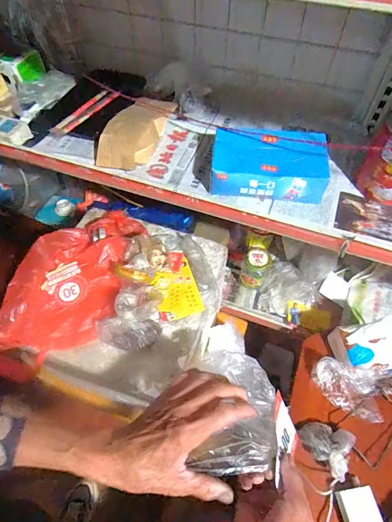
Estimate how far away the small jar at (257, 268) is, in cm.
83.3
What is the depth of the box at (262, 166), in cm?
57.7
